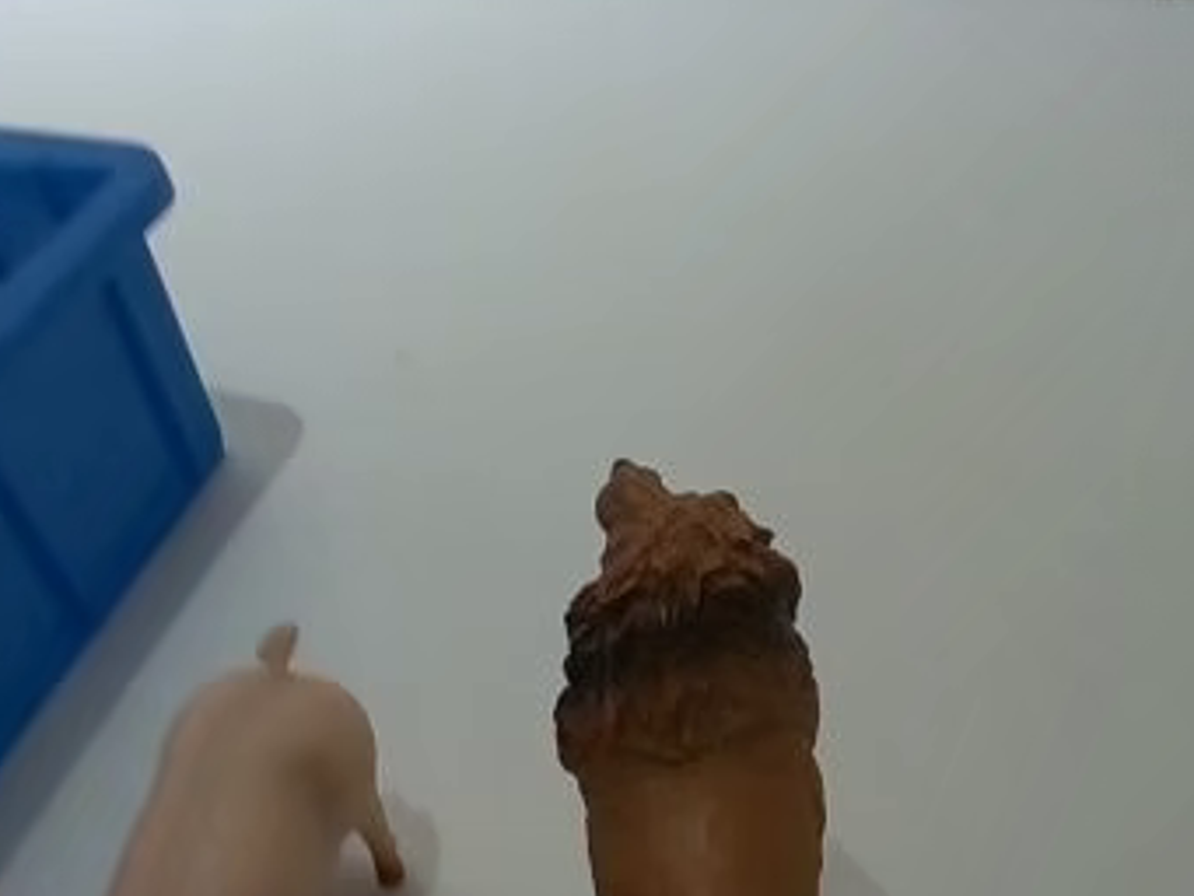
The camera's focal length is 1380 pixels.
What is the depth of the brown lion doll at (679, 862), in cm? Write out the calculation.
Actual size ≈ 2.9 cm
Opposite edges: (588, 869), (825, 853)
Size in pixels = √((825 − 588)² + (869 − 853)²) = 238 px
Depth = focal length × actual size / size in pixels = 1380 × 2.9 / 238 = 16.8 cm
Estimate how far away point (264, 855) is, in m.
0.20
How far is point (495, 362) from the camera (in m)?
0.34
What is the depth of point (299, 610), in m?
0.29
